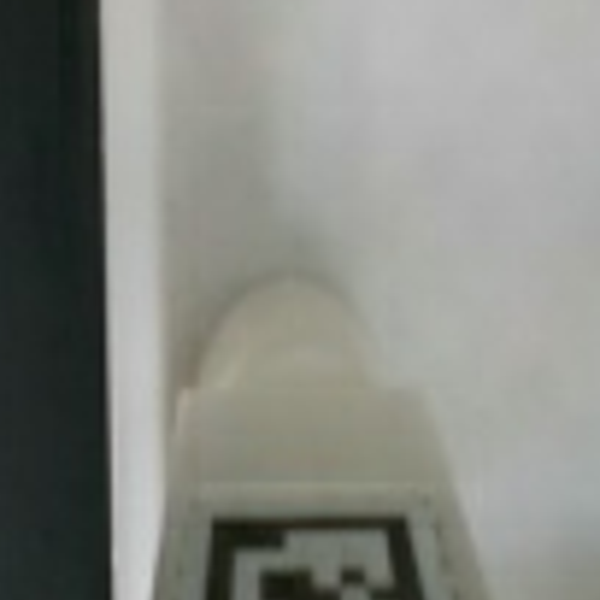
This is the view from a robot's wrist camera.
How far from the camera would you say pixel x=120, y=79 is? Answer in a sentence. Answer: That's 11.2 cm.
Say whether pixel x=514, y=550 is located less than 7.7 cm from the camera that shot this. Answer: no
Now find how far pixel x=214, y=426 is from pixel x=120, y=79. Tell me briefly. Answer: Close to 2.7 cm.
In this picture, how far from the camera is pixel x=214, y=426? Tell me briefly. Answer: Approximately 10.4 cm.
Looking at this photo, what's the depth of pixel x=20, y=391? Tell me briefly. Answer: Roughly 14.6 cm.
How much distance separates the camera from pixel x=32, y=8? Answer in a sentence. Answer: It's 13.8 cm away.
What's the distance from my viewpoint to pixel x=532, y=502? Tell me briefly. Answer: 15.4 cm from the camera.
